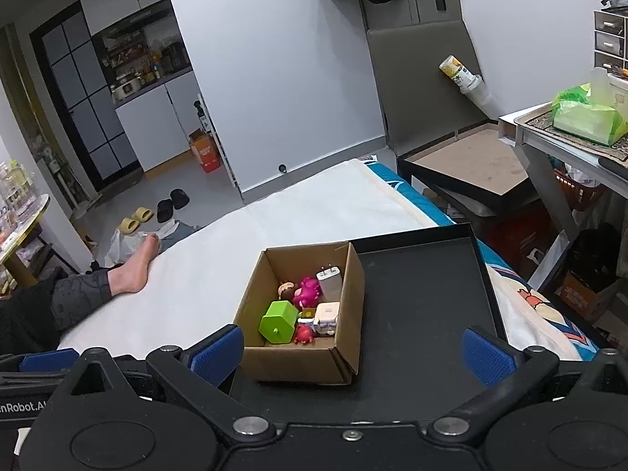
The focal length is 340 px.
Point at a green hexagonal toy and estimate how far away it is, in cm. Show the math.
Pixel: (278, 322)
Opposite edges: (262, 316), (294, 327)
Span in pixels = √((294 − 262)² + (327 − 316)²) = 34 px
Actual span ≈ 4.7 cm
Depth = focal length × actual span / span in pixels = 340 × 4.7 / 34 = 47.0 cm
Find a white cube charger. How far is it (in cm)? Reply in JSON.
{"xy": [326, 317], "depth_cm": 44.3}
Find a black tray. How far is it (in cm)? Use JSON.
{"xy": [424, 301], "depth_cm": 48.4}
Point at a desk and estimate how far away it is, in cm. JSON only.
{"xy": [616, 163], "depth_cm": 29.7}
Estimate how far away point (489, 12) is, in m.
0.759
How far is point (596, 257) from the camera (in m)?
0.654
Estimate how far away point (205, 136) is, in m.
2.004
